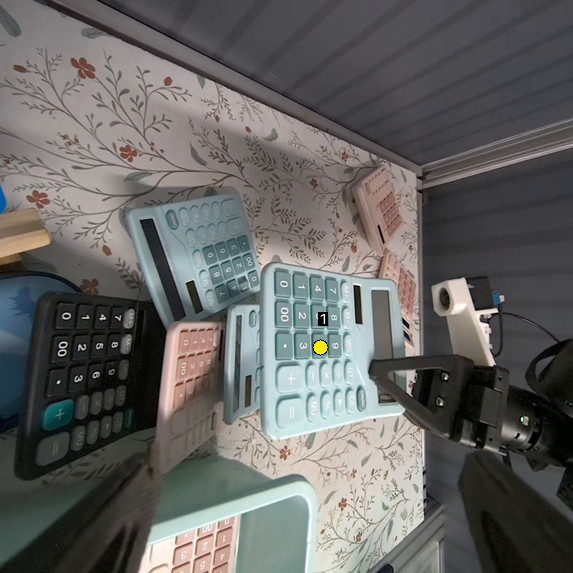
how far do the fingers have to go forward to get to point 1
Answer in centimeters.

roughly 13.2 cm

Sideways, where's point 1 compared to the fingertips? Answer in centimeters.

right by 1.1 cm

